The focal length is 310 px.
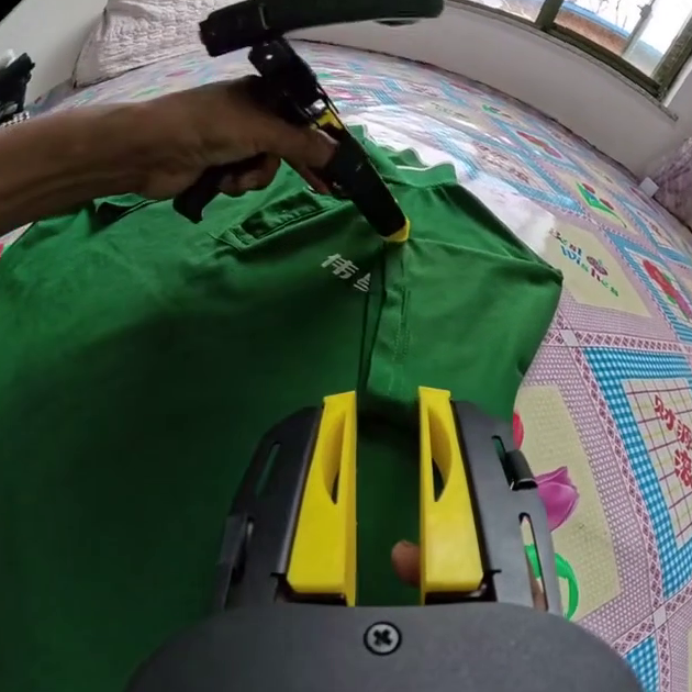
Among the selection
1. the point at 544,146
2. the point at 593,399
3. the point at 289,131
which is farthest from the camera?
the point at 544,146

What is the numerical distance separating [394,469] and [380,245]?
19.0 centimetres

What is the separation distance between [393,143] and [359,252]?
0.949ft

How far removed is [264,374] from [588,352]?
28.4 cm

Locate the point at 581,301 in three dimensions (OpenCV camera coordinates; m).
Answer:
(0.255, -0.061, 0.280)

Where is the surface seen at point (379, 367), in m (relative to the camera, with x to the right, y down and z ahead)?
(0.021, 0.013, 0.194)

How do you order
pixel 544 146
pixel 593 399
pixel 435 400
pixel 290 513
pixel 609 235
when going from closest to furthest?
pixel 290 513
pixel 435 400
pixel 593 399
pixel 609 235
pixel 544 146

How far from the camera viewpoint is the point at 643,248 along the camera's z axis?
0.432 meters

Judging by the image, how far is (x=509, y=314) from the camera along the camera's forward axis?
231 mm

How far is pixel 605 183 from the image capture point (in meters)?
0.626

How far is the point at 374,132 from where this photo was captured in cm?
44.6

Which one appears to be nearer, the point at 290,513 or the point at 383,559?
the point at 290,513

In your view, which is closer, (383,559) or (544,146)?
(383,559)

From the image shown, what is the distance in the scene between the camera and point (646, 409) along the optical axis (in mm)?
209

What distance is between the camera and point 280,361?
20.1 cm

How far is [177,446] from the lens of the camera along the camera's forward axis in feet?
0.540

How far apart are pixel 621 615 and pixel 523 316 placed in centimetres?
25.9

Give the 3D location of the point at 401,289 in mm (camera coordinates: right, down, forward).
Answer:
(41, -44, 236)

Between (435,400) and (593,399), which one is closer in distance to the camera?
(435,400)

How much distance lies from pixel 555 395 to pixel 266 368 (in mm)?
216

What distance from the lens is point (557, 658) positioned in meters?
0.025

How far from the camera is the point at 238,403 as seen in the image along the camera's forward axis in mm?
183

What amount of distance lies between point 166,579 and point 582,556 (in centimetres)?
26.5
